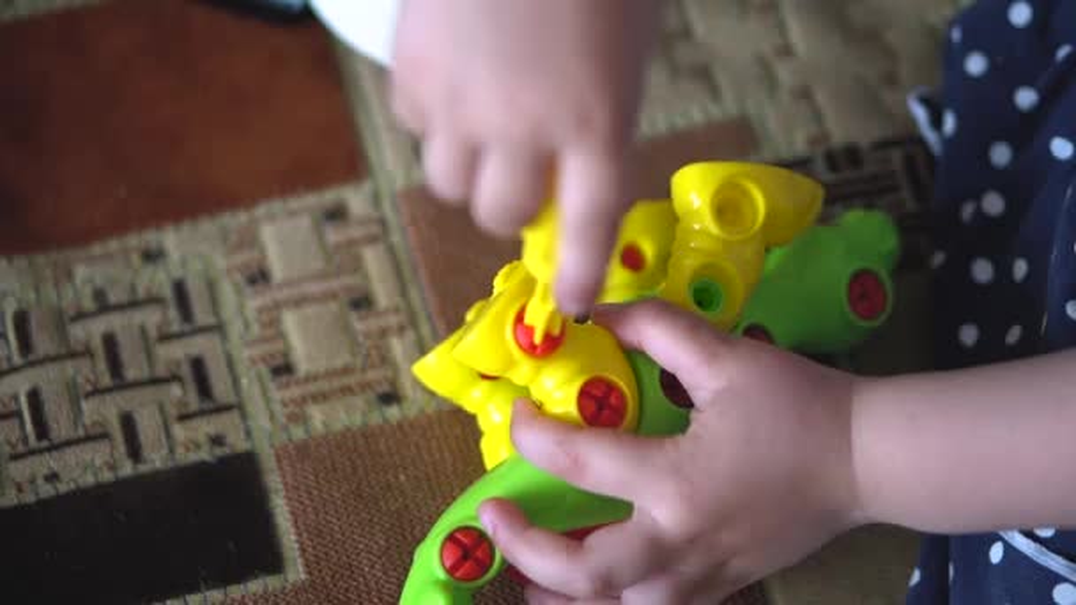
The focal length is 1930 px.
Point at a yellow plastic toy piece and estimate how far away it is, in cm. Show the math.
Pixel: (639, 266)
Edges: (452, 400), (806, 177)
Size in the image = √((806 - 452)² + (400 - 177)²) = 418 px
Physical size ≈ 12.0 cm
Depth = focal length · physical size / size in the image = 1930 · 12.0 / 418 = 55.4 cm
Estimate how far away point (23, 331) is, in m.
0.625
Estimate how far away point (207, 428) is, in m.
0.608
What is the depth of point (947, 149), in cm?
65.0
